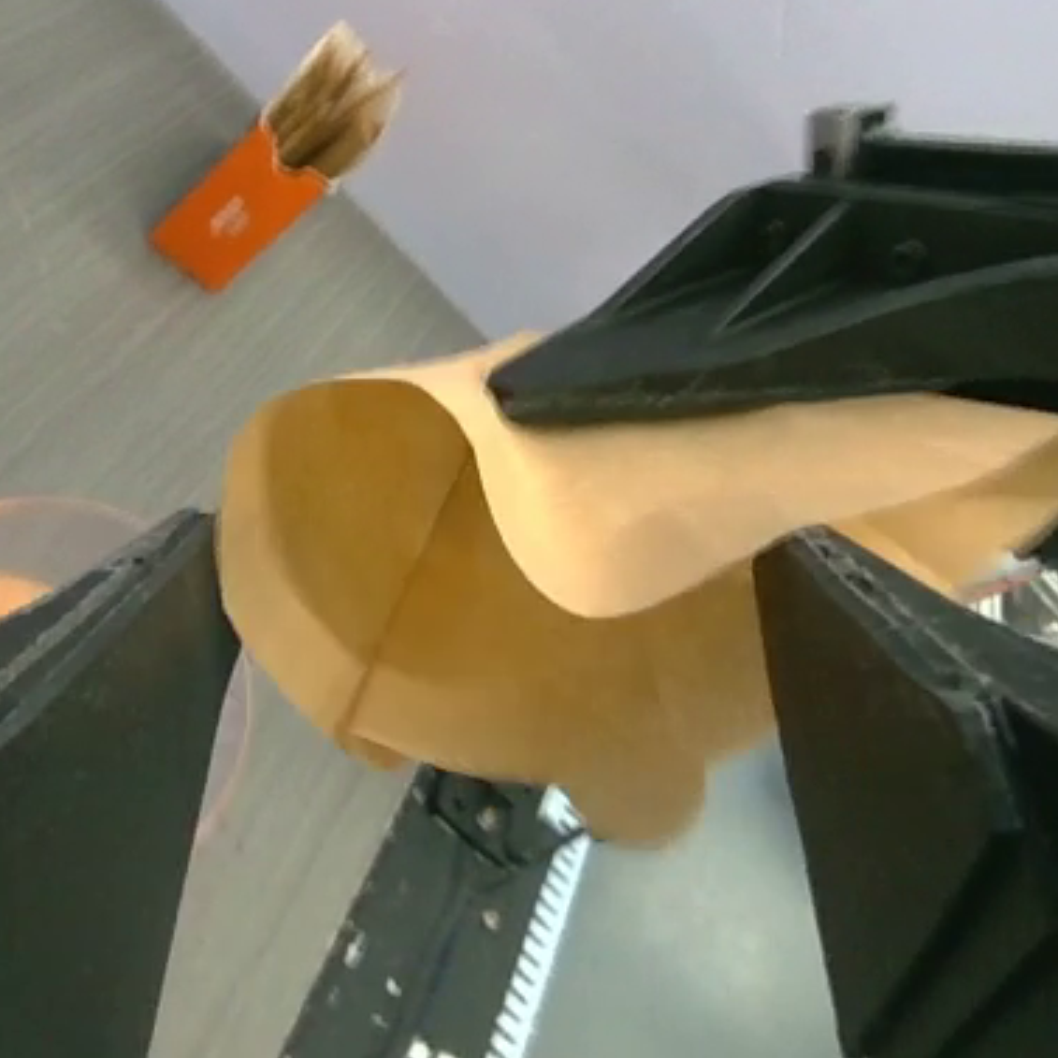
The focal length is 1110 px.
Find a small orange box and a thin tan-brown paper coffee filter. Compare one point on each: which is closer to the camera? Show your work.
Small orange box: pixel (248, 200), depth ≈ 64.5 cm
Thin tan-brown paper coffee filter: pixel (433, 565), depth ≈ 15.7 cm
Compare the depths: 15.7 < 64.5
Closer: thin tan-brown paper coffee filter
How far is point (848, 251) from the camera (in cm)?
20.9
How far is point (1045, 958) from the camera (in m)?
0.072
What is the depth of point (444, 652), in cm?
15.3
